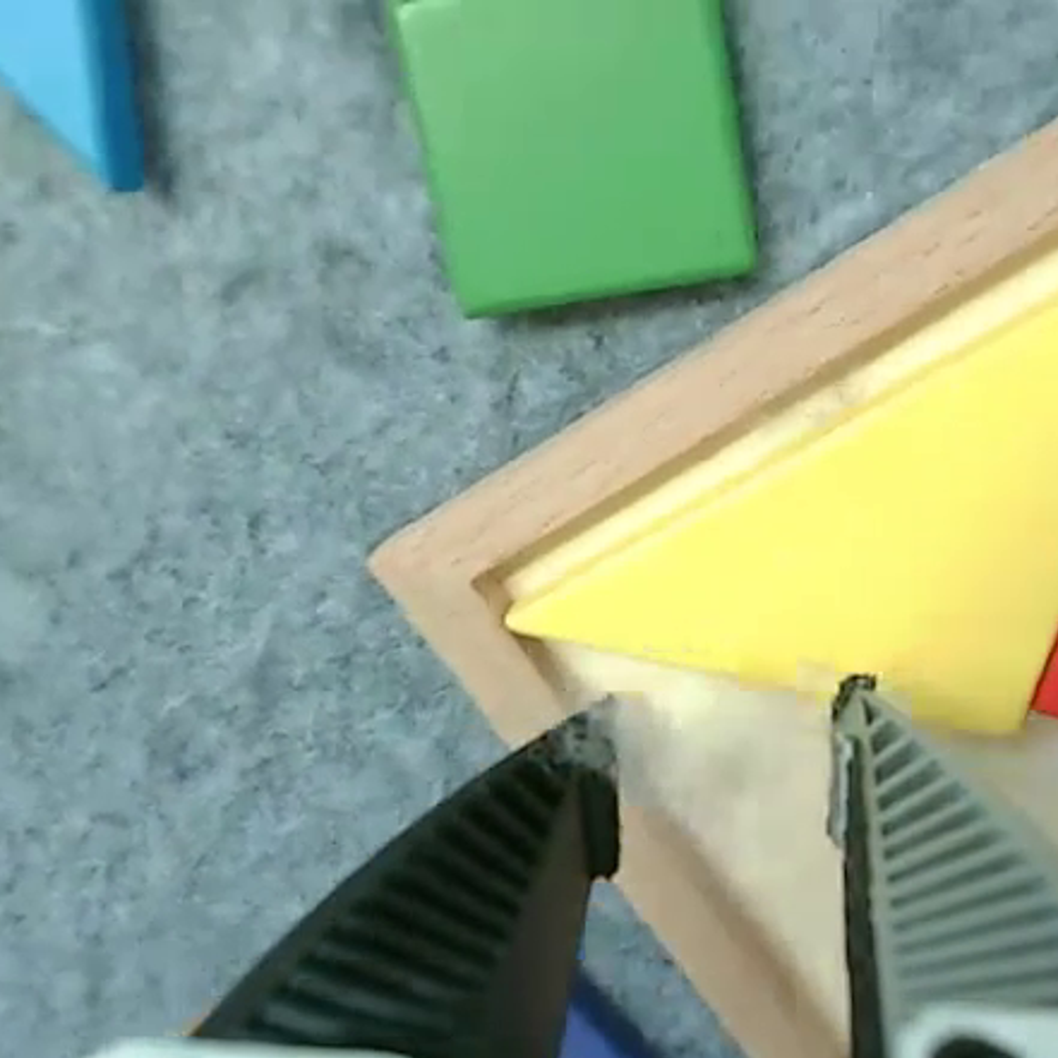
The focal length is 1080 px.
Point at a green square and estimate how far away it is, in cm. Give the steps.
Position in the image: (576, 142)
Edge pixels: (425, 161), (740, 112)
Size in the image = √((740 - 425)² + (161 - 112)²) = 319 px
Actual size ≈ 3.5 cm
Distance = focal length · actual size / size in the image = 1080 · 3.5 / 319 = 11.8 cm
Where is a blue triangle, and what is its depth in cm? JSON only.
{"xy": [61, 63], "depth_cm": 11.8}
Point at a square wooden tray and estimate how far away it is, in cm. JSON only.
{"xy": [636, 469], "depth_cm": 13.0}
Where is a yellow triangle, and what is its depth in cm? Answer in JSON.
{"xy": [896, 543], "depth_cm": 13.1}
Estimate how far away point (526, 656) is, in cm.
14.1
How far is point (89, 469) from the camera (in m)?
0.14
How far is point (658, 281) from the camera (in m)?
0.12
